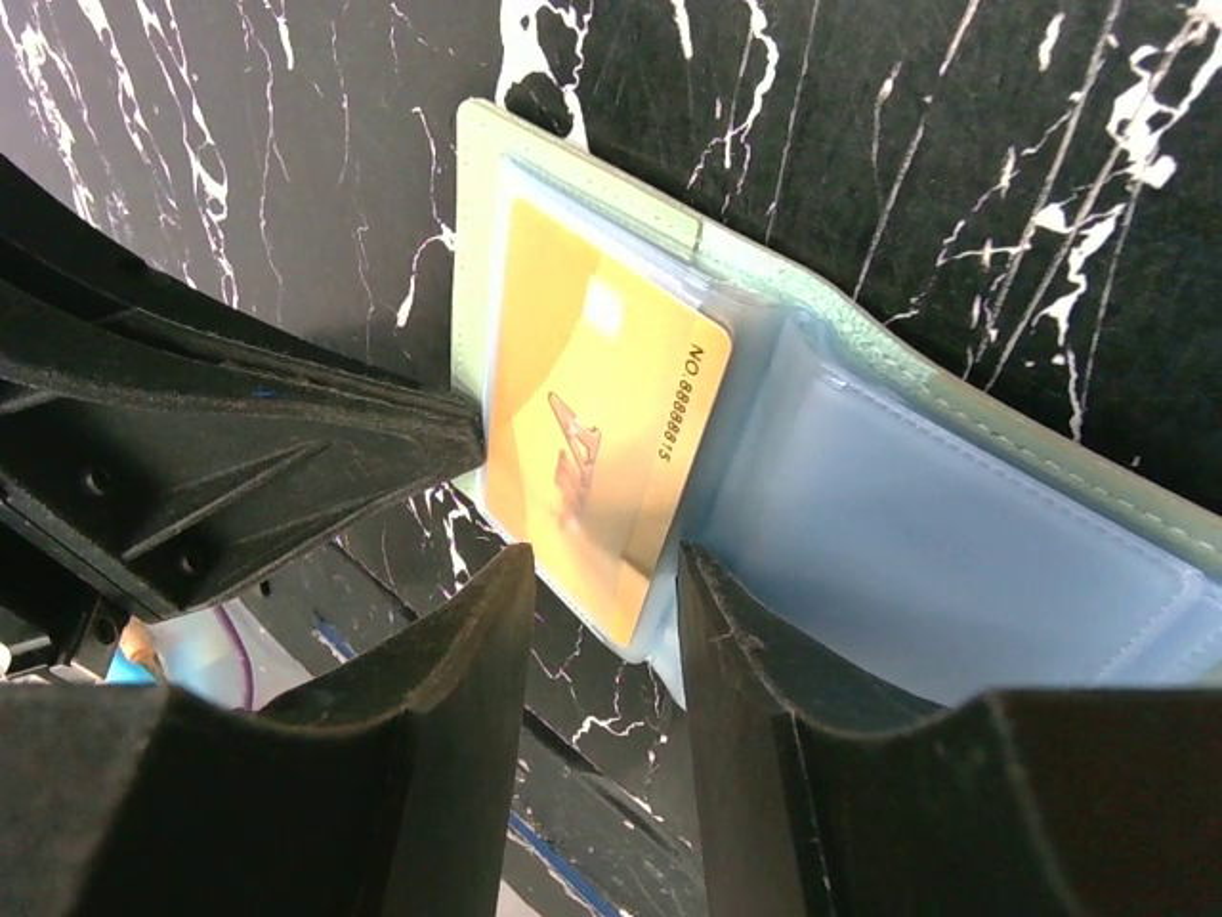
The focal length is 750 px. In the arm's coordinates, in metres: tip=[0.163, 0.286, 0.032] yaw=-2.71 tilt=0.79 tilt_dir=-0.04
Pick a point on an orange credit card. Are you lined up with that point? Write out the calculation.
Orange credit card: pixel (608, 371)
Where the gripper would land, going straight down: (629, 548)
Offset right in the picture ≈ -0.005 m
Offset up in the picture ≈ 0.037 m
Picture right, in the arm's axes = (cos(yaw), sin(yaw)) = (cos(-2.71), sin(-2.71)) = (-0.908, -0.418)
Picture up, in the arm's axes = (-sin(yaw), cos(yaw)) = (0.418, -0.908)
Move = offset right × picture right + offset up × picture up = -0.005 × (-0.908, -0.418) + 0.037 × (0.418, -0.908) = (0.020, -0.032) m
Target = tip + move = (0.163, 0.286) + (0.020, -0.032) = (0.183, 0.254) m
Length of the move = √(0.020² + (-0.032)²) = 0.038 m
Lined up (within 0.02 m)? 0.038 ≥ 0.02, so no
